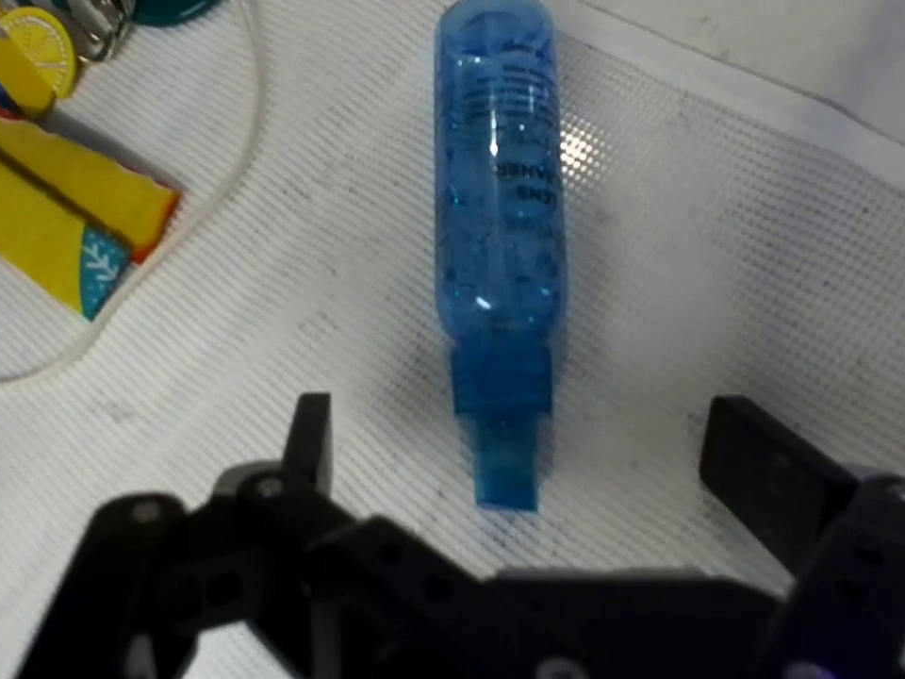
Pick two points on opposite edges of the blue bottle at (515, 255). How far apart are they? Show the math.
Actual size ≈ 3.0 cm
Endpoints: (436, 255), (565, 255)
Apparent size = 565 − 436 = 129 px
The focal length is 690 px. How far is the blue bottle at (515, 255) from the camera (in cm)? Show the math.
Depth = focal length × actual size / apparent size = 690 × 3.0 / 129 = 16.0 cm
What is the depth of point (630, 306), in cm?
17.0
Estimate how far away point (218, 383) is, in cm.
19.2
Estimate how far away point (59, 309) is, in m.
0.211
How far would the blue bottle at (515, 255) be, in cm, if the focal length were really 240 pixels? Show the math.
Depth = focal length × actual size / apparent size = 240 × 3.0 / 129 = 5.6 cm
